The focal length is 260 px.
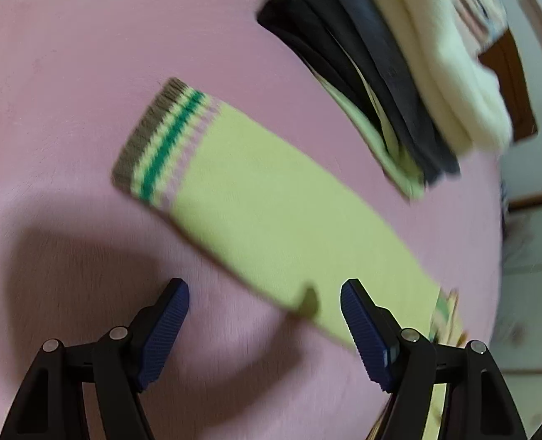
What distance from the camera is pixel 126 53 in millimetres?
110

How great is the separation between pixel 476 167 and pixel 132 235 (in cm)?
87.6

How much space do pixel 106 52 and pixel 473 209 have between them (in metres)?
0.69

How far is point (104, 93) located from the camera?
101 millimetres

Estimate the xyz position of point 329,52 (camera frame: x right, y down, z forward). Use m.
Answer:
(0.054, -0.152, 0.192)

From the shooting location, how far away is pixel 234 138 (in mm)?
128

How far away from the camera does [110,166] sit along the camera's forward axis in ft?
0.33

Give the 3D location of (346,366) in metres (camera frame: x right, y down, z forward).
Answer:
(0.054, 0.103, 0.154)

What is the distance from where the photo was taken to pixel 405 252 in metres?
0.22

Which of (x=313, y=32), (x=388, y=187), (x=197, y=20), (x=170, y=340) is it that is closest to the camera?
(x=170, y=340)

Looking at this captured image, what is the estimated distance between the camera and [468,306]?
0.37 meters

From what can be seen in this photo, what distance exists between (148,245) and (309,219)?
8.8 centimetres

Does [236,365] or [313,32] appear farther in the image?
[313,32]

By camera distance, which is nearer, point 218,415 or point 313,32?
point 218,415

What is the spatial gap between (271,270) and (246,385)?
0.07 m

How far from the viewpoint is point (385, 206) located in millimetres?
227

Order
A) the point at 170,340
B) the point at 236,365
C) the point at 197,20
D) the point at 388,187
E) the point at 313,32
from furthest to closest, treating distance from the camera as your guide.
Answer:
the point at 388,187, the point at 313,32, the point at 197,20, the point at 236,365, the point at 170,340

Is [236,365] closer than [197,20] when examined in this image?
Yes

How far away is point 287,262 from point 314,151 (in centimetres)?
9.1

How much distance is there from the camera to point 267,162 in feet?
0.45

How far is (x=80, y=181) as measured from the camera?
0.09 meters

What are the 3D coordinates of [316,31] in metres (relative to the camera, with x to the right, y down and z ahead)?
(0.042, -0.168, 0.181)

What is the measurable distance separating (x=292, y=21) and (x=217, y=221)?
195mm
